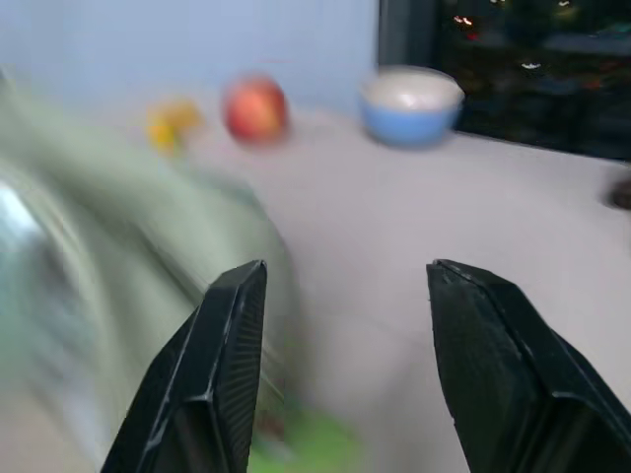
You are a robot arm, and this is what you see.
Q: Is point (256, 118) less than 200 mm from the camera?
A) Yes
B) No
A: B) No
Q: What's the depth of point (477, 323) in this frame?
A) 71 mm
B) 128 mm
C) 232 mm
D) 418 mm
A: A) 71 mm
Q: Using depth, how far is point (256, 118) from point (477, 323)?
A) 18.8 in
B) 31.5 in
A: A) 18.8 in
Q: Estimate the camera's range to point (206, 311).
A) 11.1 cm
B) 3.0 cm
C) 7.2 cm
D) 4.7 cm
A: C) 7.2 cm
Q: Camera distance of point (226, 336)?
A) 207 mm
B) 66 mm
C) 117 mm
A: B) 66 mm
